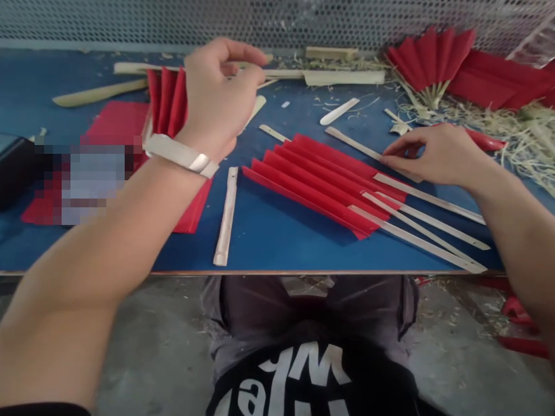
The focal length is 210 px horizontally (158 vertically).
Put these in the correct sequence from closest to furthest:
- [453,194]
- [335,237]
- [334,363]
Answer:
1. [335,237]
2. [453,194]
3. [334,363]

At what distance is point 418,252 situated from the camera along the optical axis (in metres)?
0.245

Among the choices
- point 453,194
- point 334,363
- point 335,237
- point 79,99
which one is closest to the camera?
point 335,237

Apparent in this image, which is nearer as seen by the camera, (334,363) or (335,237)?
(335,237)

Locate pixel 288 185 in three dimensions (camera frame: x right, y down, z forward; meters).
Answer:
(0.015, -0.040, 0.292)

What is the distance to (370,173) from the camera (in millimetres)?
311

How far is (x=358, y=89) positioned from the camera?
0.430 metres

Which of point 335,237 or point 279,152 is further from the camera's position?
point 279,152

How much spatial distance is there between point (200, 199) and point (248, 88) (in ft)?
0.593

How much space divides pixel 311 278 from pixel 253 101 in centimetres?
100.7

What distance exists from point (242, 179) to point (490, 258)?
0.368 meters

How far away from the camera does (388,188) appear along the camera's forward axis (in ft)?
0.974

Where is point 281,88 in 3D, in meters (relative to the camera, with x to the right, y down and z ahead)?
(0.010, -0.303, 0.439)

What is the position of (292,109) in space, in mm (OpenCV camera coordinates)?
(29, -232, 403)

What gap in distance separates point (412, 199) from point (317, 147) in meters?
0.174

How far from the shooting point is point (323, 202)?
0.906 feet

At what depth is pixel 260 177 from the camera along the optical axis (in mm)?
303

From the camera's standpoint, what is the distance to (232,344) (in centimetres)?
40.8

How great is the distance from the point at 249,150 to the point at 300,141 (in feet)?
0.273

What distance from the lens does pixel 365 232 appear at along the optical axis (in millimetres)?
257

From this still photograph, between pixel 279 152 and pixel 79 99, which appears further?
pixel 79 99

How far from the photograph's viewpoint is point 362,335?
1.299 feet

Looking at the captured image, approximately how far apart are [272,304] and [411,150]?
1.563ft
